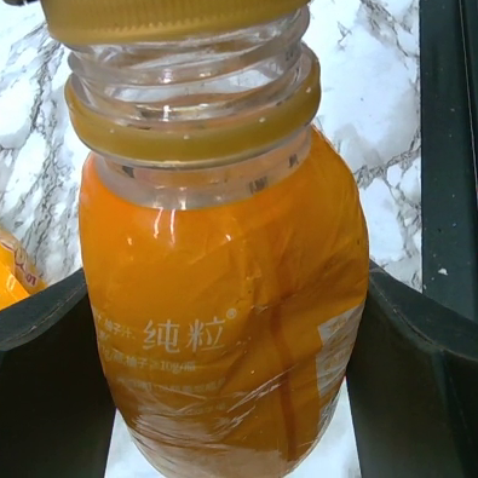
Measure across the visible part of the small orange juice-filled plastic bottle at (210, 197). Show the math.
Physical size ~ 5.0 cm
Endpoints: (80, 219), (352, 175)
Size in the image = sqrt((352 - 80)**2 + (219 - 175)**2) = 276 px
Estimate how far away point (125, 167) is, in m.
0.070
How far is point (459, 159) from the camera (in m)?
0.318
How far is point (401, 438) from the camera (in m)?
0.079
